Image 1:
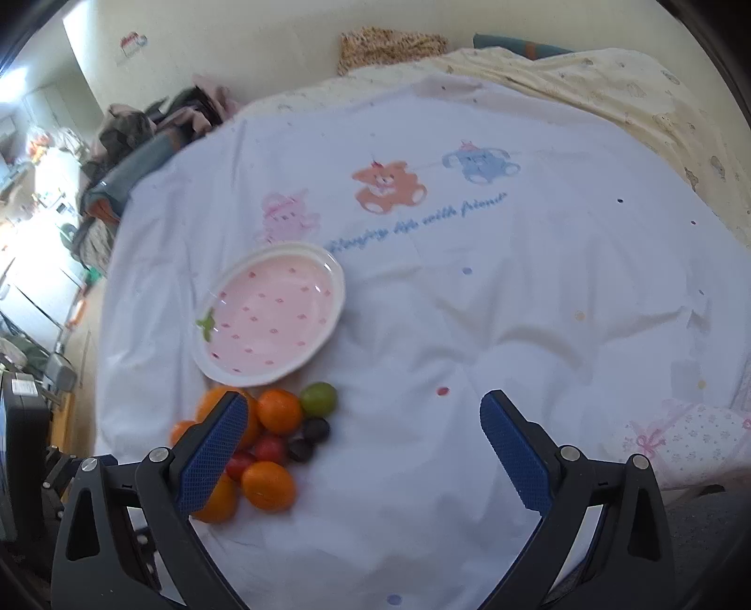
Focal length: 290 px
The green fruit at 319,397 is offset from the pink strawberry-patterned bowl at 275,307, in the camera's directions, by 69 mm to the right, 78 mm down and 99 mm back.
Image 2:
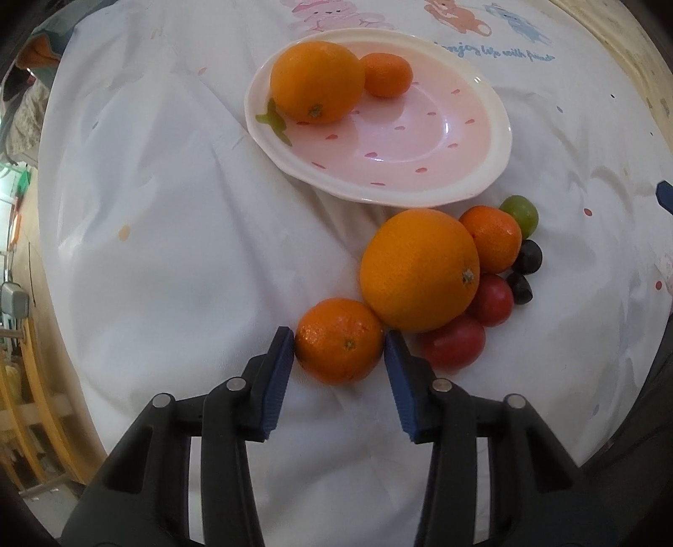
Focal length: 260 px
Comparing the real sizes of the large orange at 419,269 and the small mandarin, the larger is the large orange.
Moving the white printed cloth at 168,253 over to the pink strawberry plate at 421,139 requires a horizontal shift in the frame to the right.
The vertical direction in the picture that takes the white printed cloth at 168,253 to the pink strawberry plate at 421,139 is up.
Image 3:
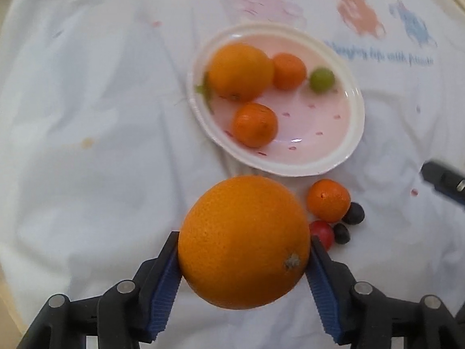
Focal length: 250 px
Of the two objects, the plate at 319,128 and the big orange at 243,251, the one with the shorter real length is the big orange.
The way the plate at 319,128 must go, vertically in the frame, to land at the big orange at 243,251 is down.
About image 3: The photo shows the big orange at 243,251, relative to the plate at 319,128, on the left.
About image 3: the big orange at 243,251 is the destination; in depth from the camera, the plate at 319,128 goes closer
